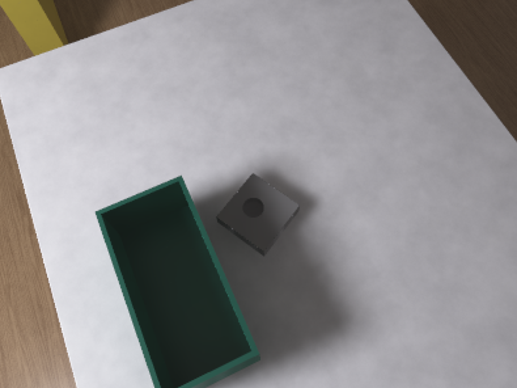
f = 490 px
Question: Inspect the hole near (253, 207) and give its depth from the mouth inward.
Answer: ~0.7 inches.

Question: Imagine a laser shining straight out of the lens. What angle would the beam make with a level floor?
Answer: ~68 degrees.

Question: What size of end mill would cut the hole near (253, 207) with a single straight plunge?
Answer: ~1.4 inches.

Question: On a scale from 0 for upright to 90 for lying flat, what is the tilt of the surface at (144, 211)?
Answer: ~0 degrees.

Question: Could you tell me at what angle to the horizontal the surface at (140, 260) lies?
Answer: ~0 degrees.

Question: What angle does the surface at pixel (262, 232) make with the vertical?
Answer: ~90 degrees.

